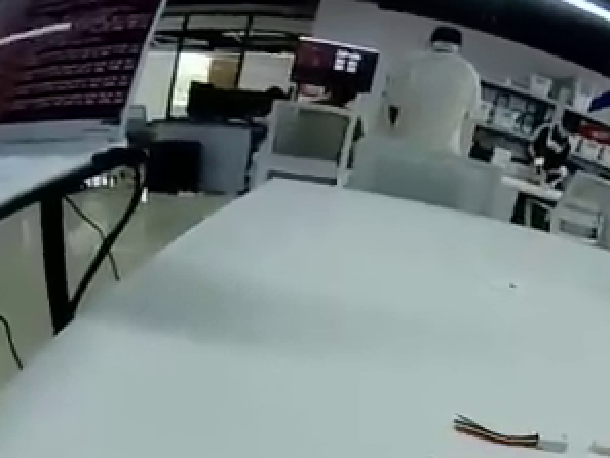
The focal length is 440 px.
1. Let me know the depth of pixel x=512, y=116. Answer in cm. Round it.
565 centimeters, roughly.
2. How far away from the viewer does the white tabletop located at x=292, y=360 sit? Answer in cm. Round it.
35 centimeters, roughly.
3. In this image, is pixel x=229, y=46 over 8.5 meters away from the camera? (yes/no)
no
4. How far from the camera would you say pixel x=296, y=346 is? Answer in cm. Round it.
Pixel x=296, y=346 sits about 37 centimeters away.
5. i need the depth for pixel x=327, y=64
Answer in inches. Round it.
Roughly 139 inches.
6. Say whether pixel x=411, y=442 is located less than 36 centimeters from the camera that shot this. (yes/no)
yes
